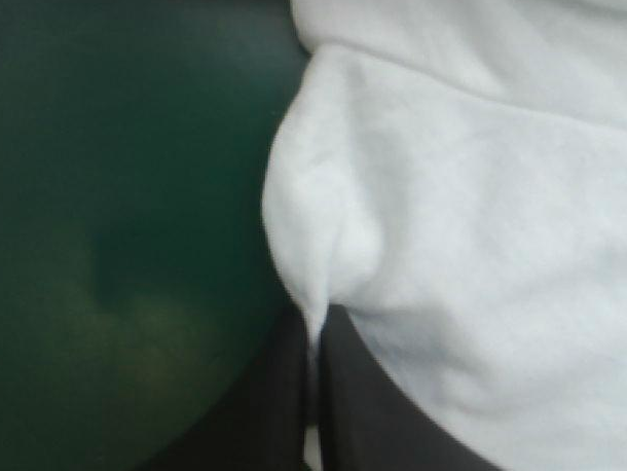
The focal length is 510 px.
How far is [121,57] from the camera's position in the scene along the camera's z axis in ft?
0.359

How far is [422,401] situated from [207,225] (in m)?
0.068

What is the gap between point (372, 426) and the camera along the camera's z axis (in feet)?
0.237

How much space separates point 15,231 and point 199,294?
0.145 ft

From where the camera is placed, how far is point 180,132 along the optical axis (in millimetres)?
113

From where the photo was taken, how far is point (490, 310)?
0.411ft

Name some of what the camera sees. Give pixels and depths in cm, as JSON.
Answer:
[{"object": "shirt", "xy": [449, 192], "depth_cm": 12.6}]

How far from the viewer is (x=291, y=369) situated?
88mm

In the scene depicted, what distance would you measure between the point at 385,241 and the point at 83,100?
0.252 ft

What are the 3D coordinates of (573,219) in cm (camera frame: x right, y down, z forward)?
(6.5, -0.4, 12.8)

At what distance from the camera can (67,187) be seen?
0.116 meters

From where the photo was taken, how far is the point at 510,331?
0.125 meters

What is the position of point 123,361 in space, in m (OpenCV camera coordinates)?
(-0.045, 0.030, 0.124)

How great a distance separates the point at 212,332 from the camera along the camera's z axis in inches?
4.85
